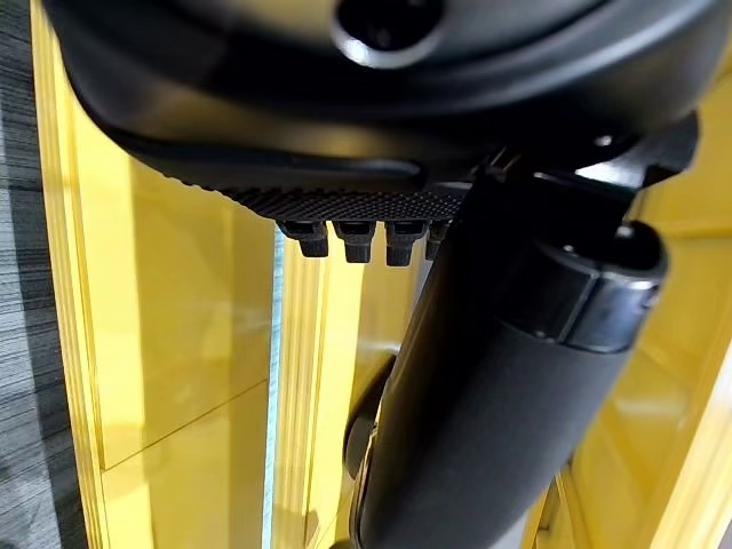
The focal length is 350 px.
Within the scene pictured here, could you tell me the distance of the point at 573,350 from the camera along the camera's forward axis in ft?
0.209

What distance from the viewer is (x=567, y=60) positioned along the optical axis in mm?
42

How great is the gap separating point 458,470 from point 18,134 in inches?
32.73

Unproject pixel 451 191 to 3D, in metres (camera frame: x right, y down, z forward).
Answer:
(0.015, -0.021, 0.074)

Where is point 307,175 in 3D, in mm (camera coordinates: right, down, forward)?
(-15, -22, 67)

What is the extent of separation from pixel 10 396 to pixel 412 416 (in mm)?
896

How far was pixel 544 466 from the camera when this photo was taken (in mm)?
77

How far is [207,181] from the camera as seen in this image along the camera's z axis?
71 millimetres

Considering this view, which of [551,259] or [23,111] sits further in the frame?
[23,111]

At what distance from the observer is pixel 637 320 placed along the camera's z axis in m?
0.060

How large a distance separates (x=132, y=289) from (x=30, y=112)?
1.099 feet

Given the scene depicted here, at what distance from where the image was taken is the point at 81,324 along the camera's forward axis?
531mm

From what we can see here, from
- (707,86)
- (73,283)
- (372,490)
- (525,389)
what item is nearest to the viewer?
(707,86)

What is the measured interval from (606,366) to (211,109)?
8.2 centimetres

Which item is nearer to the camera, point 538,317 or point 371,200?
point 538,317

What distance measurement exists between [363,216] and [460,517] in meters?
0.082

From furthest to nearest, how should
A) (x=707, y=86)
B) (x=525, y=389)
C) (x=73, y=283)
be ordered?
1. (x=73, y=283)
2. (x=525, y=389)
3. (x=707, y=86)

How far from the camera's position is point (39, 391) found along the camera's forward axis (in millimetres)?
668

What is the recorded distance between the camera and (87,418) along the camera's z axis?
569 mm

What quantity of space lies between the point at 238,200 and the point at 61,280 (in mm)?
620

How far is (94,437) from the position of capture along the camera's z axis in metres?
0.584

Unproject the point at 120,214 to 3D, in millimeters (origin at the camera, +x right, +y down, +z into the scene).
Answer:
(-418, -119, 550)
